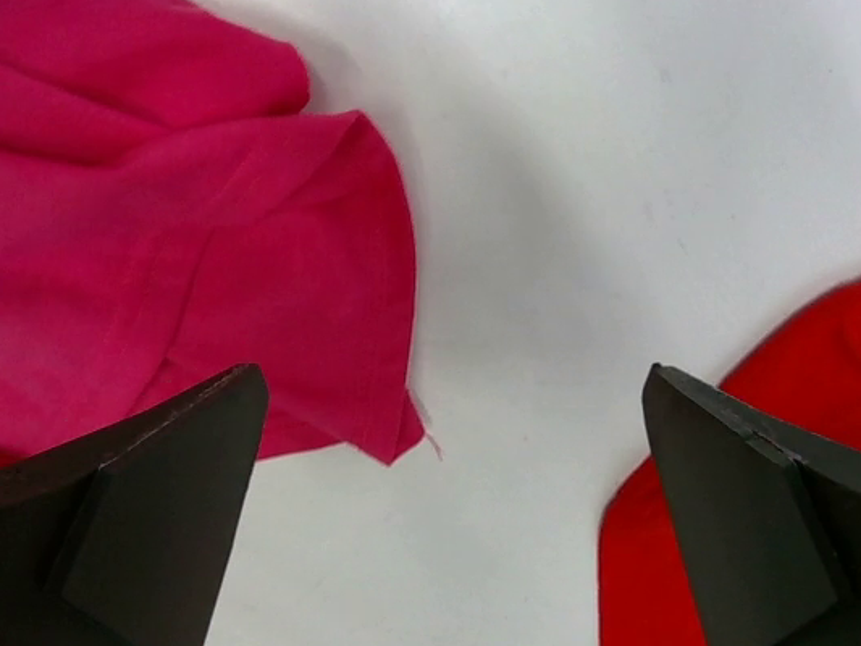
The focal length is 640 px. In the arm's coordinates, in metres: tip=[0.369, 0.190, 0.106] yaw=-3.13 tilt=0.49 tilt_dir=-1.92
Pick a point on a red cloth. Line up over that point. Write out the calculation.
Red cloth: pixel (852, 372)
Where the gripper would land: (405, 245)
Error right in the image ≈ 0.194 m
Error up in the image ≈ -0.068 m
Image right, in the arm's axes = (cos(yaw), sin(yaw)) = (cos(-3.13), sin(-3.13)) = (-1.000, -0.012)
Image up, in the arm's axes = (-sin(yaw), cos(yaw)) = (0.012, -1.000)
Move = error right × image right + error up × image up = 0.194 × (-1.000, -0.012) + (-0.068) × (0.012, -1.000) = (-0.195, 0.066) m
Goal = tip + move = (0.369, 0.190) + (-0.195, 0.066) = (0.174, 0.256) m
Length of the move = √((-0.195)² + 0.066²) = 0.206 m
Lined up before the move (within 0.02 m)? 0.206 ≥ 0.02, so no
